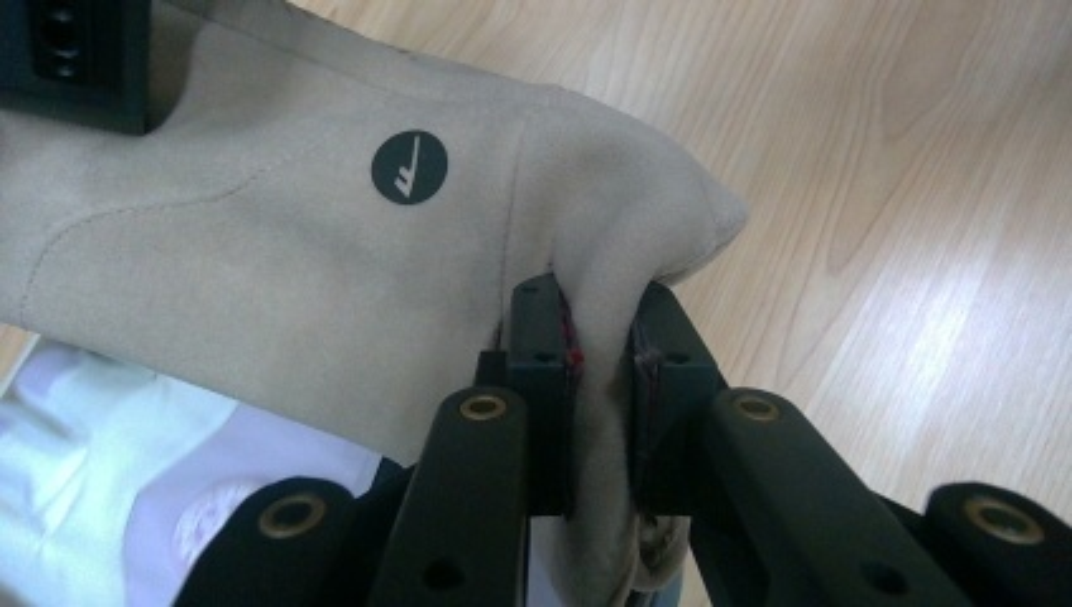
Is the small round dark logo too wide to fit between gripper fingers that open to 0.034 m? no
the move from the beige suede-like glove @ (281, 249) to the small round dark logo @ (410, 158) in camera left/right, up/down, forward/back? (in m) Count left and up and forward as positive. [-0.027, +0.021, +0.004]
